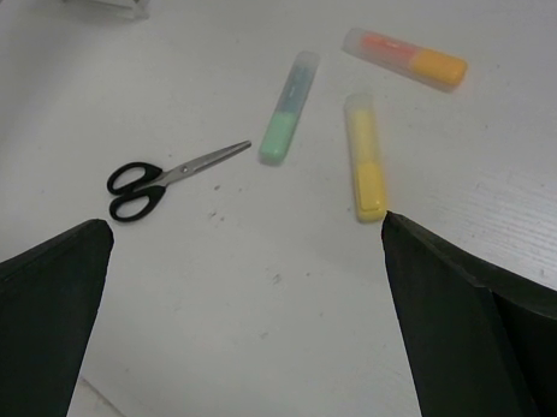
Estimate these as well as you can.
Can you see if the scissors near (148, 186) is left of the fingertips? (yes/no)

Yes

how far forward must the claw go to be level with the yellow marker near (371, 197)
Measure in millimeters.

About 143 millimeters

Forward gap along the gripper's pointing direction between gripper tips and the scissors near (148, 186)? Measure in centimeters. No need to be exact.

About 21 centimeters

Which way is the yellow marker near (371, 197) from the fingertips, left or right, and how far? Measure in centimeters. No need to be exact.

9 centimeters to the right

